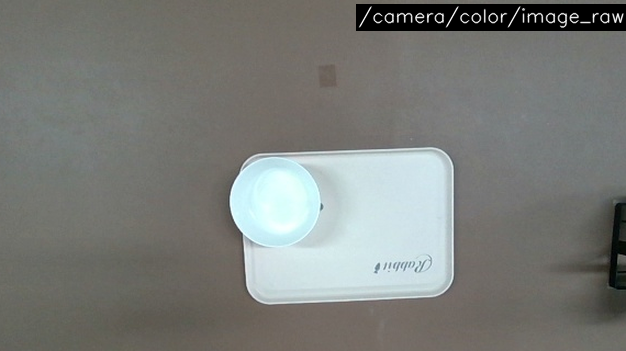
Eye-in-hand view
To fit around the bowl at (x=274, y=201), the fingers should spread 5 inches.
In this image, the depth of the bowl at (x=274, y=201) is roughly 23 inches.
